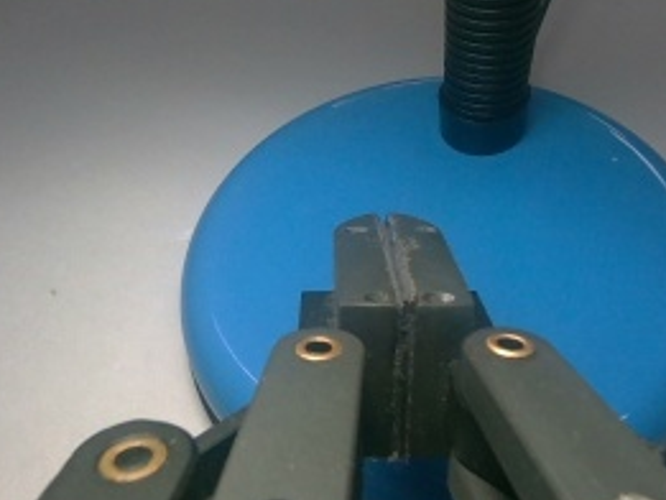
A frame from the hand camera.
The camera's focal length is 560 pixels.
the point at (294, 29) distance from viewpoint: 25 cm
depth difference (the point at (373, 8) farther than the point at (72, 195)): 5 cm
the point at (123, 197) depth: 20 cm
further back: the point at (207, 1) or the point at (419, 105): The point at (207, 1)
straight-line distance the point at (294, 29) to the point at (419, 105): 11 cm
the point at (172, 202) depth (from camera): 20 cm
